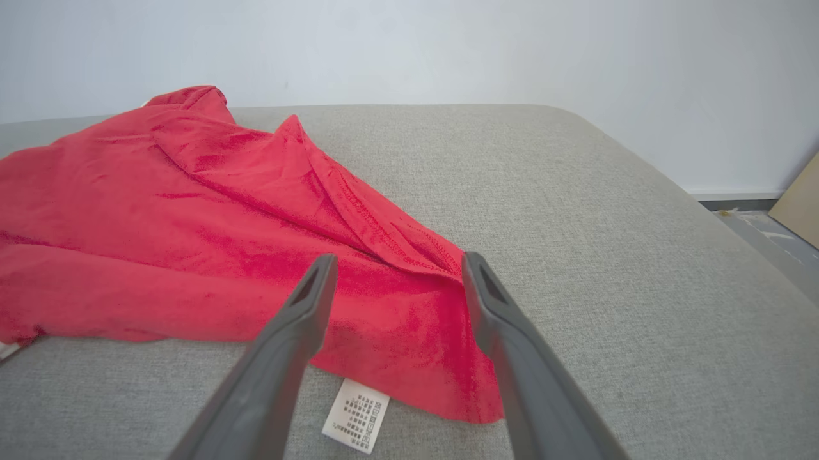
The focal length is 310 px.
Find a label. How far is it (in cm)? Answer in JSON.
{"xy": [356, 415], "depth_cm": 15.2}
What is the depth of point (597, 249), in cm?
22.6
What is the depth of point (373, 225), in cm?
22.2
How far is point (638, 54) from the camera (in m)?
0.591
